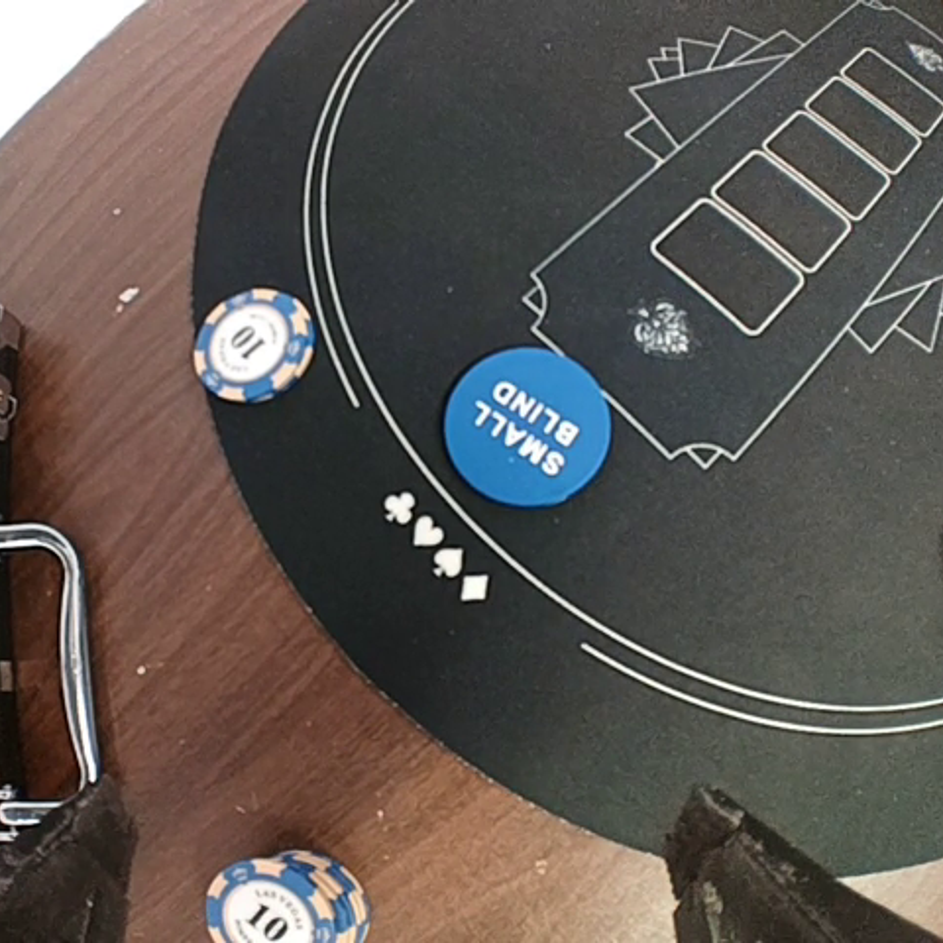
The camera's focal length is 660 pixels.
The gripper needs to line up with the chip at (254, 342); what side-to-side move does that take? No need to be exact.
left by 5 centimetres

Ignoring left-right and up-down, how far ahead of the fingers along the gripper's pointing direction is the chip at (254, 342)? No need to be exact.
approx. 15 centimetres

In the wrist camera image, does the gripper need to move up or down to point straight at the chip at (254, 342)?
up

